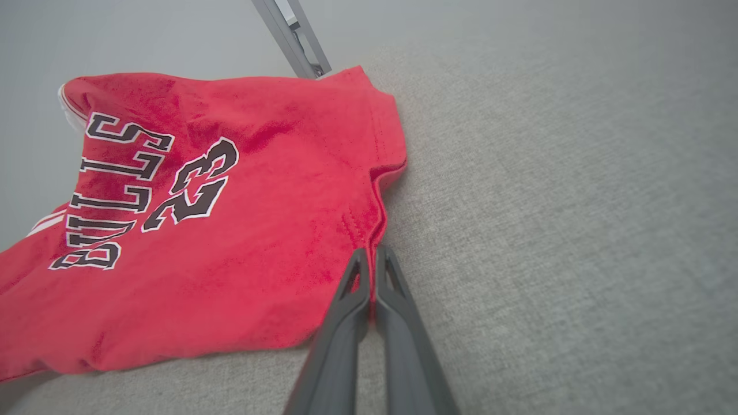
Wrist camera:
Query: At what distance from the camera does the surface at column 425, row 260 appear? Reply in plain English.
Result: I'd estimate 11.4 cm.
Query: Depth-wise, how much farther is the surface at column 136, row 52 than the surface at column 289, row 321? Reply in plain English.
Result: Close to 38.5 cm.
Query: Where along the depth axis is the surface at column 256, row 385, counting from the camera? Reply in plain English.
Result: The surface at column 256, row 385 sits about 11.1 cm away.
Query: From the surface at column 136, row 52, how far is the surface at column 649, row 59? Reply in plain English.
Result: My estimate is 71.3 cm.
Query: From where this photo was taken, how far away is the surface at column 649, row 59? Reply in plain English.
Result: Somewhere near 13.4 cm.
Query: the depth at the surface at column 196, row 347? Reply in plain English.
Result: The surface at column 196, row 347 sits about 12.5 cm away.
